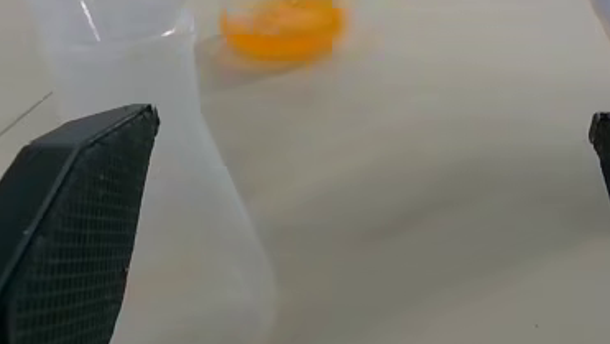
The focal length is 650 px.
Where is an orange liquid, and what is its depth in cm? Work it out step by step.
Position in the image: (296, 25)
Endpoints: (232, 47), (344, 12)
Apparent size = √((344 - 232)² + (47 - 12)²) = 117 px
Actual size ≈ 8.1 cm
Distance from the camera = focal length × actual size / apparent size = 650 × 8.1 / 117 = 45.0 cm
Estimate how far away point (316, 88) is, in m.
0.425
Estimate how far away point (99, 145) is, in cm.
7.9
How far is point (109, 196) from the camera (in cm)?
8.0
